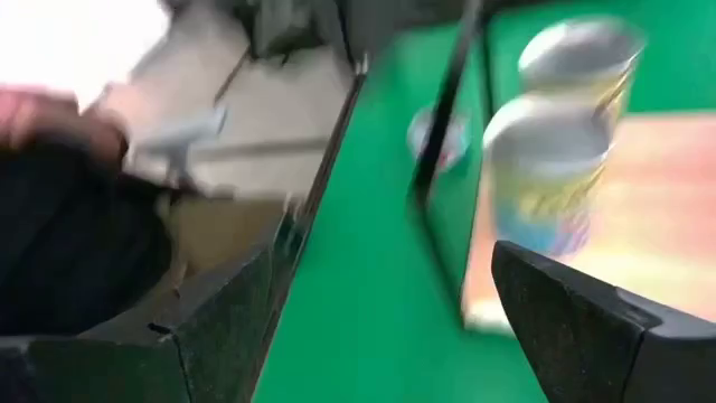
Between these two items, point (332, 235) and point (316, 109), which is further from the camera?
point (316, 109)

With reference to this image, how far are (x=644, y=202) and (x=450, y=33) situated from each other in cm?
41.0

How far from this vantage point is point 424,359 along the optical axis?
0.951ft

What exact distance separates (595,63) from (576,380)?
0.751 ft

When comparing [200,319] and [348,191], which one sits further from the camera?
[348,191]

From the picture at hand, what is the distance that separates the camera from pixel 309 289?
36.9cm

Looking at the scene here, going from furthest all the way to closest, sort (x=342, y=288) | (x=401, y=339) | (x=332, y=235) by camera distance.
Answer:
(x=332, y=235), (x=342, y=288), (x=401, y=339)

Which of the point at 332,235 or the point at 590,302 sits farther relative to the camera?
the point at 332,235

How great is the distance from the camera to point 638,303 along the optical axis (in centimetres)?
6.8

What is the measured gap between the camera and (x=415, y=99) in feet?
1.633

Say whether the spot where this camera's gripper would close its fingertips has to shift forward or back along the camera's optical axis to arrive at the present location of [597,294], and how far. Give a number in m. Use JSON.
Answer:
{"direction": "back", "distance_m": 0.038}

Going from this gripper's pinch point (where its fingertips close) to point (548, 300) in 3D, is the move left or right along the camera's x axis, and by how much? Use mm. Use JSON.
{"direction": "right", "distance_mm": 33}

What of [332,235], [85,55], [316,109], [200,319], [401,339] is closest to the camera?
[200,319]

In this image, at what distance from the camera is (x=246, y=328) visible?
87mm

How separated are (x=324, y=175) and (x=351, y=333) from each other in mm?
209

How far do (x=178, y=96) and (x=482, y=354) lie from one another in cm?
279.8

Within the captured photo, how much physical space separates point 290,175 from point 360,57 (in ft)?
5.683

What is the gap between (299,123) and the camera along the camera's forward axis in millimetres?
2061

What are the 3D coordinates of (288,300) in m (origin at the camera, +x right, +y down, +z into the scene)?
(-0.068, 0.103, 0.369)

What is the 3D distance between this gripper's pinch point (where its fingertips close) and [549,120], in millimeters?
164

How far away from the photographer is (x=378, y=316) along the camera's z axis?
32.6 cm

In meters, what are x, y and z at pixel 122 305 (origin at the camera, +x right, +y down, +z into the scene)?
(-0.329, 0.150, 0.509)

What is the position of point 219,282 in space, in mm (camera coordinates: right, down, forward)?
(-29, 18, 77)

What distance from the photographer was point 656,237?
243mm

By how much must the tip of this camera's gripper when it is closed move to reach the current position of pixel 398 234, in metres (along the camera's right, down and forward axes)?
(0.034, 0.018, 0.262)

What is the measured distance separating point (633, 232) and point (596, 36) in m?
0.137

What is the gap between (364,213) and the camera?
40.4 cm
